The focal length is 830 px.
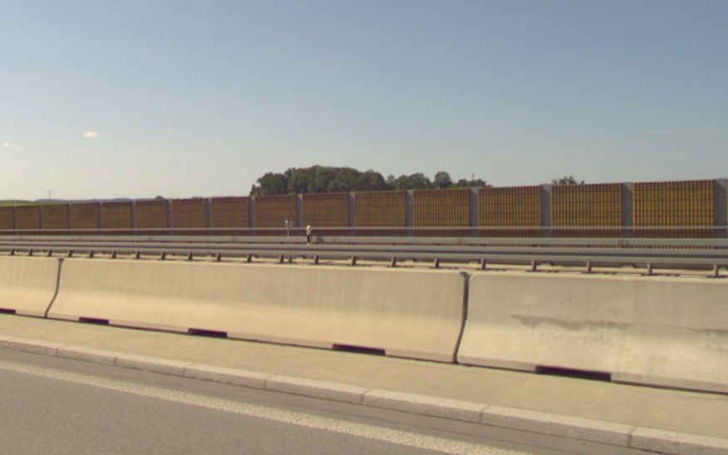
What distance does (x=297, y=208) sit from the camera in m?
26.9

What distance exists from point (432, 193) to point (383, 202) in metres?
1.61

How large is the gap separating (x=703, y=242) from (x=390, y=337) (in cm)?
1359

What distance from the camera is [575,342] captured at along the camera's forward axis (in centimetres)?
712

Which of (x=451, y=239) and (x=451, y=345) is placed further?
(x=451, y=239)

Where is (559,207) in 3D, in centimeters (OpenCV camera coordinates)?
(488, -49, 2239)

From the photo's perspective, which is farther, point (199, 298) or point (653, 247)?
point (653, 247)

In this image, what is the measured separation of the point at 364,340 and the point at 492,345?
4.30ft

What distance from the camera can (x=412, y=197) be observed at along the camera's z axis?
80.8 feet

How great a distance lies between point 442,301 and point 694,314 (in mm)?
2049

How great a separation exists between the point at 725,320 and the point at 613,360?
32.7 inches

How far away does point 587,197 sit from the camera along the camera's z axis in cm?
2203

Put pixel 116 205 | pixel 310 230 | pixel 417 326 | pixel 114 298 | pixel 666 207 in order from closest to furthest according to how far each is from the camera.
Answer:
1. pixel 417 326
2. pixel 114 298
3. pixel 666 207
4. pixel 310 230
5. pixel 116 205

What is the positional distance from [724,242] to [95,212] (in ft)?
73.5

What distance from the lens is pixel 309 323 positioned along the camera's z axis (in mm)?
8494

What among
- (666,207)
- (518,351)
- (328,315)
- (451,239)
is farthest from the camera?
(451,239)

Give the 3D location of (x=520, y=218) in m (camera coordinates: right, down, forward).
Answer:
(4.04, -0.22, 22.94)

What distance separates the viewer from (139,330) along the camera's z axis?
969 cm

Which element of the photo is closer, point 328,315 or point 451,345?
point 451,345

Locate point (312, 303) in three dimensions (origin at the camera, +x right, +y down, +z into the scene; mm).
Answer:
(-545, 762, 8574)

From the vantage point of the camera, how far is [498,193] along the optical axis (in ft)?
76.3

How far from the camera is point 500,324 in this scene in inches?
297

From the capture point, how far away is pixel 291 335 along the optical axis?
8532mm
